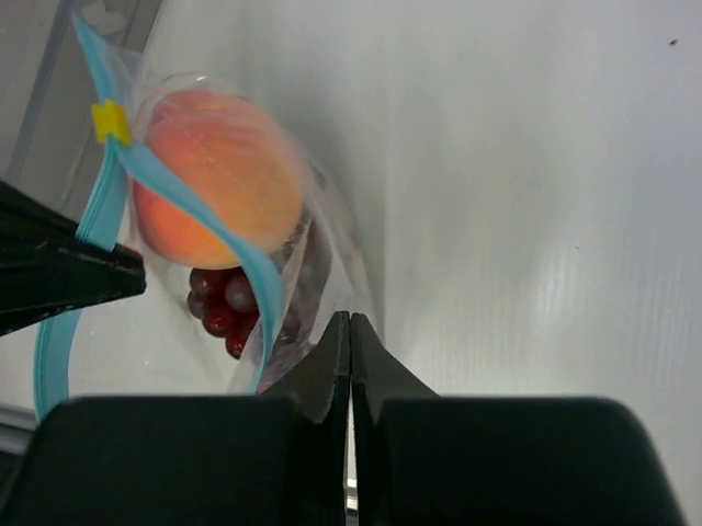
Does the part of the bag at column 239, row 229 fall inside the left half of the frame?
a) no
b) yes
b

Should someone push the peach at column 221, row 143 leftward, as the camera sees it, to bring it within the gripper's reach?
a) yes
b) no
b

Does the peach come after or before the image centre in a left-to-right scan?
a) before
b) after
a

